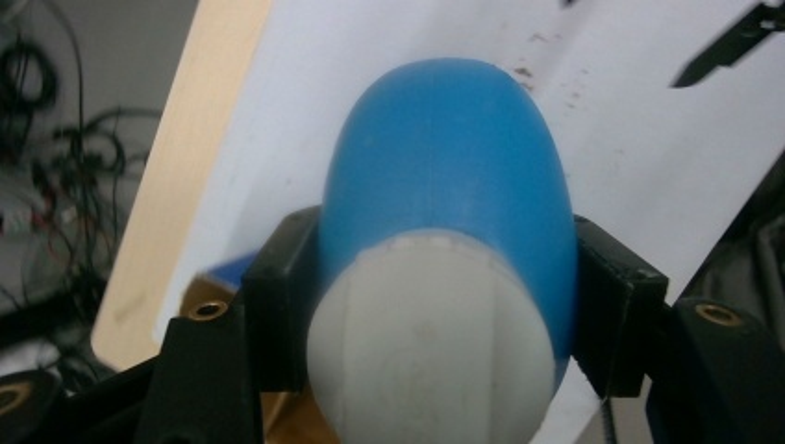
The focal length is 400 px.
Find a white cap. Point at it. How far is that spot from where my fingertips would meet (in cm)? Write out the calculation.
Where the fingertips would meet: at (427, 248), depth ≈ 11.4 cm
White cap: at (432, 365), depth ≈ 6.0 cm
Forward = object depth - fingertip depth = 6.0 - 11.4 = -5.4 cm
Right of the fingertips ≈ -0.4 cm
Down from the fingertips ≈ 1.4 cm
Straight-line distance = √(forward² + right² + down²) = √((-5.4)² + (-0.4)² + 1.4²) = 5.6 cm
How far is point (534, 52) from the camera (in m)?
0.381
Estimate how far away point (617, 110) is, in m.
0.376
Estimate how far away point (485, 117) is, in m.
0.083
